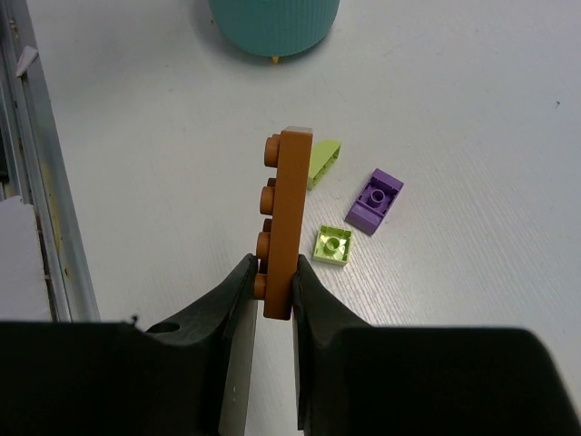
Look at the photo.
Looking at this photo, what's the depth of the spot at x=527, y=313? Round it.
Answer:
0.33 metres
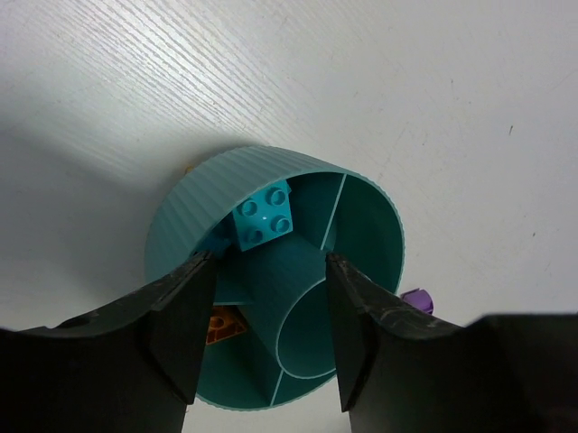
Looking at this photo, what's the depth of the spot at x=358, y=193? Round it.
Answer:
0.21 metres
